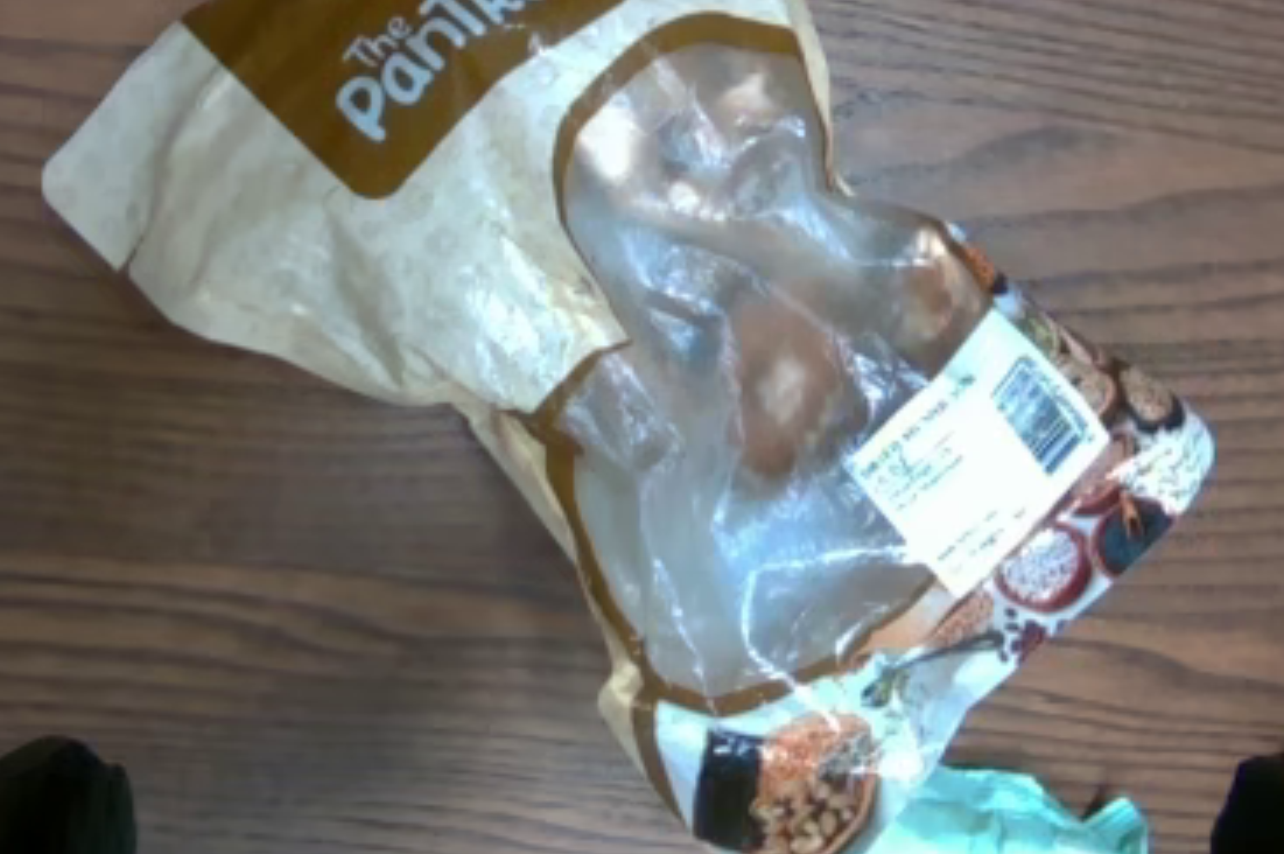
The real width of the white barcode label at (974, 460) is roughly 5 centimetres.
Looking through the camera, the snack bag at (453, 173) is about 20 centimetres away.
The distance between the lens and the white barcode label at (974, 460) is 23 centimetres.
